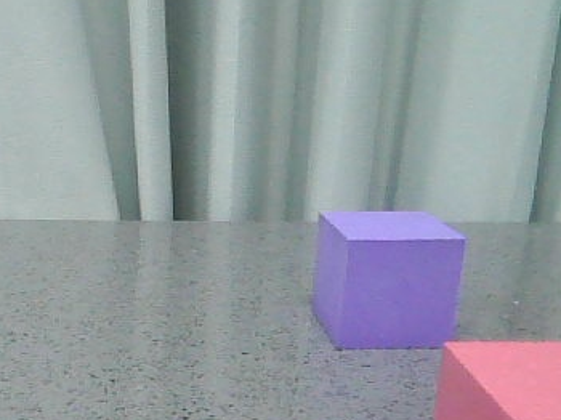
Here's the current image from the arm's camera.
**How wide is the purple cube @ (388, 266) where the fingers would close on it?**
7.9 cm

